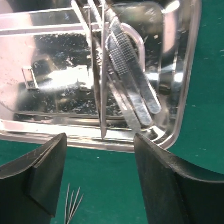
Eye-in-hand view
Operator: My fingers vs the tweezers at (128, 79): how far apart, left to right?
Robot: right by 0.026 m
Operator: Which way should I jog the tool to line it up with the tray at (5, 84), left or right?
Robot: left
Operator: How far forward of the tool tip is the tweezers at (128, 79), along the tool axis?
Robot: 0.051 m
